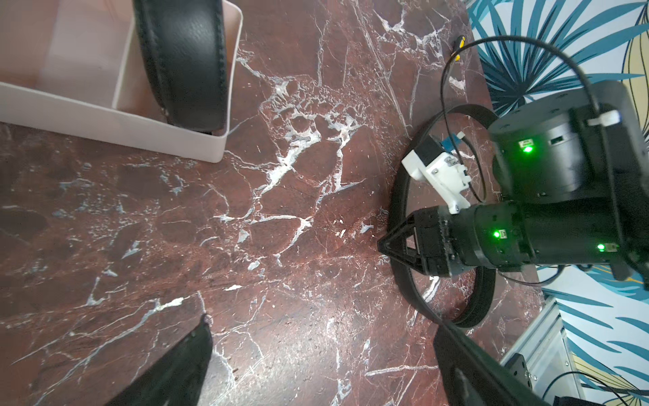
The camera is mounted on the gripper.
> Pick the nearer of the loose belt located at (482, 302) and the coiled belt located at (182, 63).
coiled belt
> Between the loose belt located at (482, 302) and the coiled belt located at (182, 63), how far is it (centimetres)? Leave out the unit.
51.8
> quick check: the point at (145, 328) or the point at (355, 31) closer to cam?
point at (145, 328)
